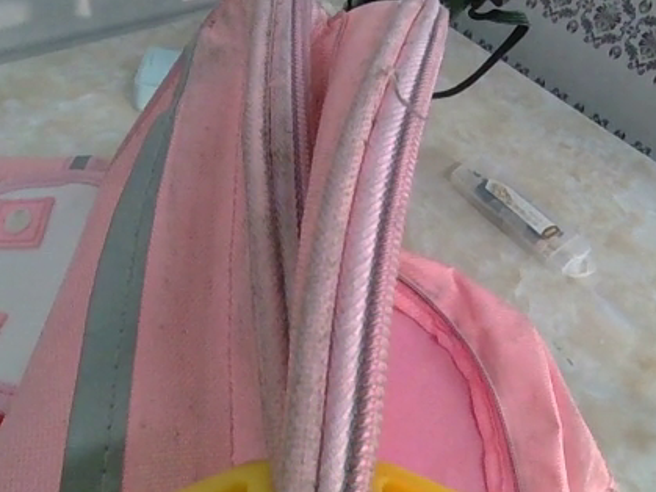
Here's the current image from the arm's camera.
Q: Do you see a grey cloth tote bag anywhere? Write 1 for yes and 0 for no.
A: 0
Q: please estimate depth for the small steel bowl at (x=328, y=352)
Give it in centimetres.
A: not in the image
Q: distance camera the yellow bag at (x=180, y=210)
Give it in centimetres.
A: yellow bag not found
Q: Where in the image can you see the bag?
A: (x=335, y=279)
